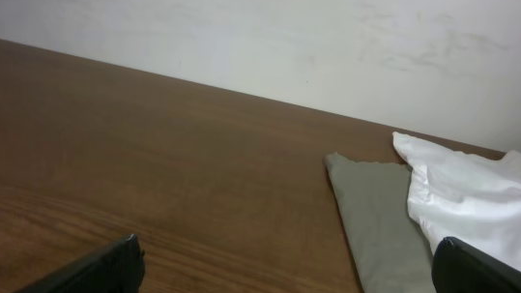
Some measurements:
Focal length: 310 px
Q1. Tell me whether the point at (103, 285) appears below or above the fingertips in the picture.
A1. below

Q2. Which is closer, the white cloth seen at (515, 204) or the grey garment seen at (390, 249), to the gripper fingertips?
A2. grey garment

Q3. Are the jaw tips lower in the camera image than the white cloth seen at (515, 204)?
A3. yes

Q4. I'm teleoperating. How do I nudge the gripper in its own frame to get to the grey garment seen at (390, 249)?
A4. 107 mm to the right, then 173 mm down, then 178 mm forward

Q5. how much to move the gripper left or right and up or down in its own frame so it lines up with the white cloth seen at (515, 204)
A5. 271 mm to the right, then 158 mm down

